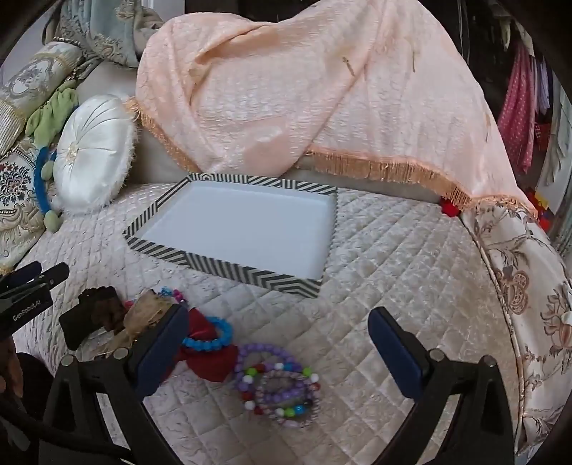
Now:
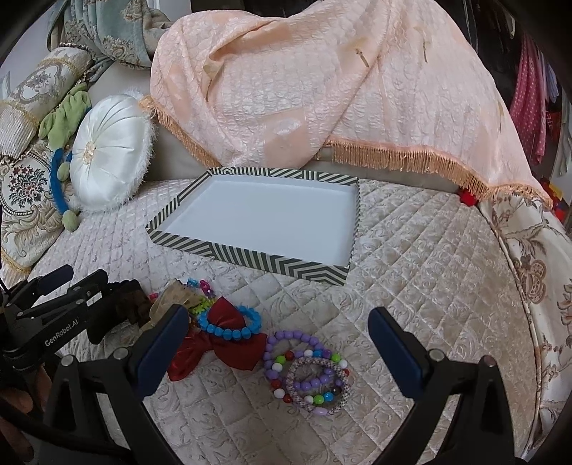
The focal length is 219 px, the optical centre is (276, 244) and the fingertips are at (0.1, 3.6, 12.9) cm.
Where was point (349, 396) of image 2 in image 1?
[320, 409]
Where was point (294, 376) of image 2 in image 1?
[264, 388]
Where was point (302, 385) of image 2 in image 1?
[273, 398]
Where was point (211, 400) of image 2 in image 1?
[183, 409]
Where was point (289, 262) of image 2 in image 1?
[262, 273]
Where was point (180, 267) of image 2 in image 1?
[155, 274]
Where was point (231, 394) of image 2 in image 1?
[203, 404]
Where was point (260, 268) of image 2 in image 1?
[233, 278]
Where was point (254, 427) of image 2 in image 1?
[225, 438]
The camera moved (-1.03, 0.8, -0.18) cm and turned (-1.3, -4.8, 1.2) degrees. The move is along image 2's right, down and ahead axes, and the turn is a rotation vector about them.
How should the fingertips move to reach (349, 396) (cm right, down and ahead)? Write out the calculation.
Same point in image 1: (320, 409)
Lens distortion: too large to triangulate
Depth ≈ 16.0 cm
Right of the camera ≈ 6.8 cm
Down from the camera ≈ 14.1 cm
Offset = (right, down, depth) - fingertips = (6.8, 14.1, 16.0) - (0.1, 3.6, 12.9) = (6.7, 10.5, 3.1) cm
If I closed now, would that point be between the fingertips? no
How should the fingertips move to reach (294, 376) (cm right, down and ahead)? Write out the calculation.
Same point in image 1: (264, 388)
Lens distortion: too large to triangulate
Depth ≈ 17.2 cm
Right of the camera ≈ 1.6 cm
Down from the camera ≈ 11.8 cm
Offset = (right, down, depth) - fingertips = (1.6, 11.8, 17.2) - (0.1, 3.6, 12.9) = (1.5, 8.2, 4.3) cm
If I closed now, would that point be between the fingertips? no
